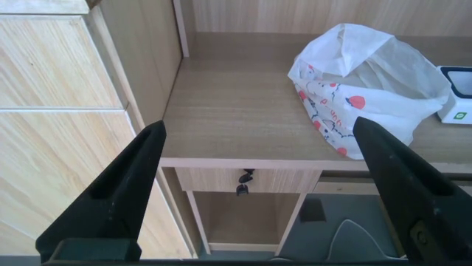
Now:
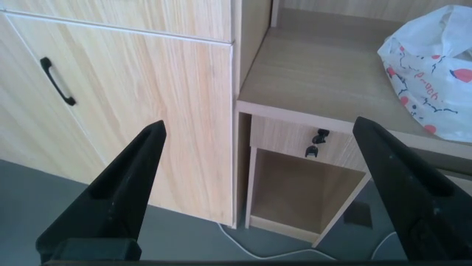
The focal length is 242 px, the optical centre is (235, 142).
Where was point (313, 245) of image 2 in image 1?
[276, 254]
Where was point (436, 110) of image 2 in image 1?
[342, 136]
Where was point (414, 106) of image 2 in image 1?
[325, 130]
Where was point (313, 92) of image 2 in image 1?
[232, 131]
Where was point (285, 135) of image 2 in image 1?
[213, 177]
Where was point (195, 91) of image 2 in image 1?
[103, 155]
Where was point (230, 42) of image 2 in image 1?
[122, 108]
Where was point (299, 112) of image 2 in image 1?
[219, 158]
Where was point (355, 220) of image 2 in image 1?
[309, 218]
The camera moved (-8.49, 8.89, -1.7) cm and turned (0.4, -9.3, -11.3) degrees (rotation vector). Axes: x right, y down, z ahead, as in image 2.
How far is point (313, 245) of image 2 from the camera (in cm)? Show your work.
In image 1: (276, 254)
Lens distortion: small
With the camera's turn undone = (276, 254) rotated by (-0.4, 9.3, 11.3) degrees = (294, 270)
Parallax in y = 270 - 245 = 25 px
Pixels from centre = 270 - 142 = 128 px
Depth = (focal length · move down - pixels from centre · move ahead) / parallax = (242 · 8.89 - 128 · (-1.7)) / 25 = (2151.38 - (-217.6)) / 25 = 2368.98 / 25 = 94.8 cm
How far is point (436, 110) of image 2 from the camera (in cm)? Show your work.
In image 1: (342, 136)
Lens distortion: small
With the camera's turn undone = (342, 136) rotated by (-0.4, 9.3, 11.3) degrees = (392, 164)
Parallax in y = 164 - 110 = 54 px
Pixels from centre = 164 - 142 = 22 px
Depth = (focal length · move down - pixels from centre · move ahead) / parallax = (242 · 8.89 - 22 · (-1.7)) / 54 = (2151.38 - (-37.4)) / 54 = 2188.78 / 54 = 40.5 cm
